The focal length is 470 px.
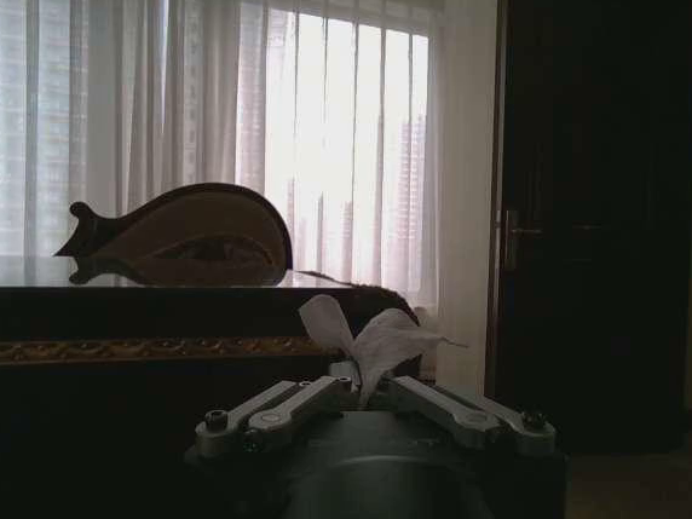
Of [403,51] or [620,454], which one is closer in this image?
[620,454]

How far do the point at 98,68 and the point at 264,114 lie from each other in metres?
0.78

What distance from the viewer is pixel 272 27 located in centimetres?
241.9

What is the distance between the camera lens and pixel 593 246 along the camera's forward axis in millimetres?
1801

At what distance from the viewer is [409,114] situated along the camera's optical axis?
2.68m

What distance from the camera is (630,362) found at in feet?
6.01

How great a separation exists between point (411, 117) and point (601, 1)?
1.10 metres

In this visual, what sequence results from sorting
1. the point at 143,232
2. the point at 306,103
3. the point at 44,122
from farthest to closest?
the point at 306,103, the point at 44,122, the point at 143,232

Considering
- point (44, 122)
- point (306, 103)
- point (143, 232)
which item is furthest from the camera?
point (306, 103)

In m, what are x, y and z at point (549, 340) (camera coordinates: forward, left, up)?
(1.823, -0.784, -0.313)

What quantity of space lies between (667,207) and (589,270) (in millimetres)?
361

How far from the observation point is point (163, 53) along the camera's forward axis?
2.21 metres

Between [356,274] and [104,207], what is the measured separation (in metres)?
1.29

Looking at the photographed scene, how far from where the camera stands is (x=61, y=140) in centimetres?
206.1

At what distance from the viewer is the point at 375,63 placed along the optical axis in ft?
8.57

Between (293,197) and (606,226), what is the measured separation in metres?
1.44

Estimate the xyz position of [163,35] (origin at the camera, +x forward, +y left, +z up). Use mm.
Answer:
(2216, 868, 1069)

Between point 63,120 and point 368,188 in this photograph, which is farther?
point 368,188

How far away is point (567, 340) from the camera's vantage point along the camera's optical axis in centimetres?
182.3

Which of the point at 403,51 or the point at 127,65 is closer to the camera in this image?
the point at 127,65

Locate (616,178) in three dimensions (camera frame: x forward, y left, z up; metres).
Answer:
(1.790, -1.020, 0.306)

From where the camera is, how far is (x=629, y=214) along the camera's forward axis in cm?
179.6

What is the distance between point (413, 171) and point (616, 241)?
3.894ft
